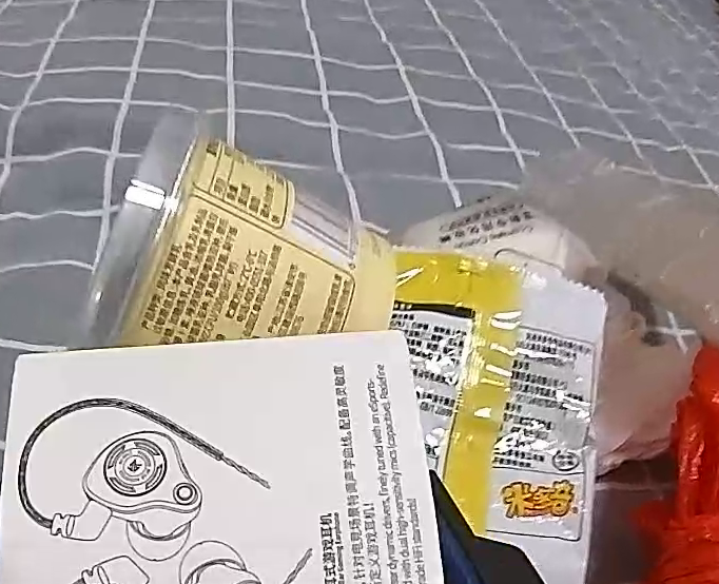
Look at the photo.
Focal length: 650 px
Q: Does the spot at (x=549, y=580) or the spot at (x=380, y=494) sit farther from the camera?
A: the spot at (x=549, y=580)
Q: The spot at (x=328, y=162) closer than the spot at (x=20, y=426)?
A: no
Q: Tell me: the spot at (x=58, y=402) or the spot at (x=335, y=313), which is nearer the camera?
A: the spot at (x=58, y=402)
Q: Tell me if the spot at (x=646, y=392) is nearer to the camera than 30 cm.
A: yes
